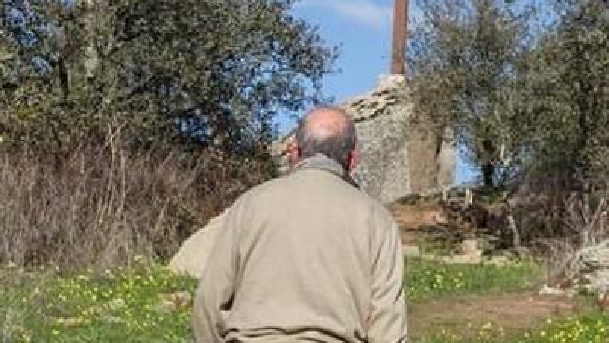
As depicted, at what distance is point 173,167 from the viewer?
80.2 feet

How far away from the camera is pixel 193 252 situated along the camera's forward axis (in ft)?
69.7

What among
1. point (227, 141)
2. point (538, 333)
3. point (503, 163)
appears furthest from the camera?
point (503, 163)

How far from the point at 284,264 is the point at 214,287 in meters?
0.34

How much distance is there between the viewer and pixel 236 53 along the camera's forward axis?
974 inches

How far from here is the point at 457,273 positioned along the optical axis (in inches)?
882

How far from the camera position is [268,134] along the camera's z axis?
2624 cm

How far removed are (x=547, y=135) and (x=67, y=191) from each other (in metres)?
9.27

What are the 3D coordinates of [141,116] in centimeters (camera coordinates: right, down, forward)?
(-237, -81, 2425)

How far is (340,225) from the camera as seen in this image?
656cm

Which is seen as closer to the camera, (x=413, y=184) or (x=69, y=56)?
(x=69, y=56)

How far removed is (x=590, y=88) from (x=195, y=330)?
826 inches

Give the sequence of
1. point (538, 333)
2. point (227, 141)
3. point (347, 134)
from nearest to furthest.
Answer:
1. point (347, 134)
2. point (538, 333)
3. point (227, 141)

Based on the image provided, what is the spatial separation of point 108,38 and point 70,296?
6739mm

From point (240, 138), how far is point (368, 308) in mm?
19435

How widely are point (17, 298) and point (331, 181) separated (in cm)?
1126

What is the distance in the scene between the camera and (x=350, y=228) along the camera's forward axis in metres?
6.57

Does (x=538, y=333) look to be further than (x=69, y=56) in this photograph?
No

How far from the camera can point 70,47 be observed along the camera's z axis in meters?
24.1

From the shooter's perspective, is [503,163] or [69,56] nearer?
[69,56]

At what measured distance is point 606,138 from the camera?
26.7 meters

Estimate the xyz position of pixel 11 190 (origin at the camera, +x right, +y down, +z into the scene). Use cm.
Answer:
(-372, 24, 2117)

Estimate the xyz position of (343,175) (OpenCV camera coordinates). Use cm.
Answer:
(16, 2, 683)
